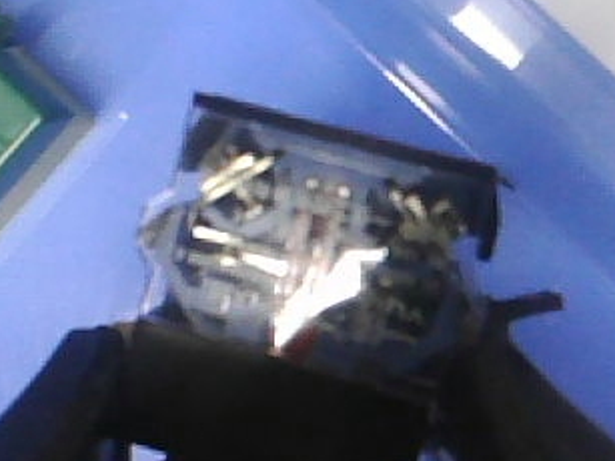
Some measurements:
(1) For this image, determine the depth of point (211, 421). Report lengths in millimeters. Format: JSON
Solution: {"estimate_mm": 113}
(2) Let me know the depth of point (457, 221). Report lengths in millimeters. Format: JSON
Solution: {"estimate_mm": 115}
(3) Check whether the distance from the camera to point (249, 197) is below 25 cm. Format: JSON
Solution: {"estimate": true}
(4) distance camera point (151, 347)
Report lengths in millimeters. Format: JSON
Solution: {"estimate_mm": 114}
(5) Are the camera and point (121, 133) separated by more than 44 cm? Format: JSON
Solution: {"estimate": false}
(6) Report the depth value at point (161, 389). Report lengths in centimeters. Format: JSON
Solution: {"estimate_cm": 11.4}
